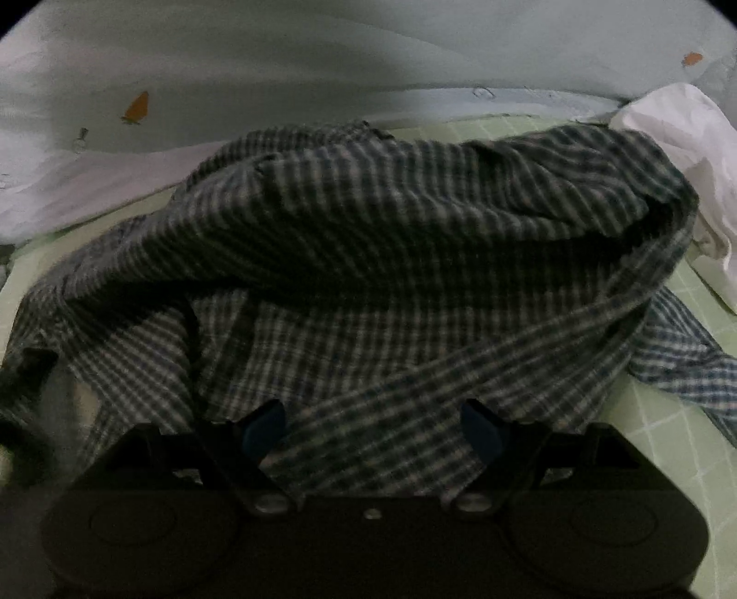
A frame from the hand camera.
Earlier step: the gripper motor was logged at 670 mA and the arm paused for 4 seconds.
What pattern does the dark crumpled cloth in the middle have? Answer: A checked pattern
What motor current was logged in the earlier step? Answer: The gripper motor was logged at 670 mA.
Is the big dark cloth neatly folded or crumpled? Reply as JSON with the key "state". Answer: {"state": "crumpled"}
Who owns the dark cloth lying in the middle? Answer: Can't tell from the photo
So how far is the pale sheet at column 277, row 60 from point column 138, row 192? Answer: about 0.238 m
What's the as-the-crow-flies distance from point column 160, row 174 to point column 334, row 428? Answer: about 0.395 m
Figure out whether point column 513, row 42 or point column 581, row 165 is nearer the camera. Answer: point column 581, row 165
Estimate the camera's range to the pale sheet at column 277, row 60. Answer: about 0.284 m
